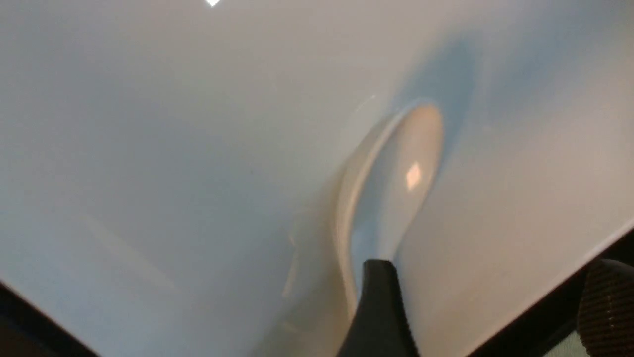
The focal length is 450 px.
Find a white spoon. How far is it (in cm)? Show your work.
Position in the image: (395, 159)
Endpoints: (340, 267), (427, 103)
Apparent size = sqrt((427 - 340)^2 + (267 - 103)^2) = 186 px
True size ≈ 6.7 cm
Distance from the camera = focal length * true size / apparent size = 450 * 6.7 / 186 = 16.2 cm
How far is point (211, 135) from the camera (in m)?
0.152
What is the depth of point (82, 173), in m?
0.152
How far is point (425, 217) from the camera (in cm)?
16.5
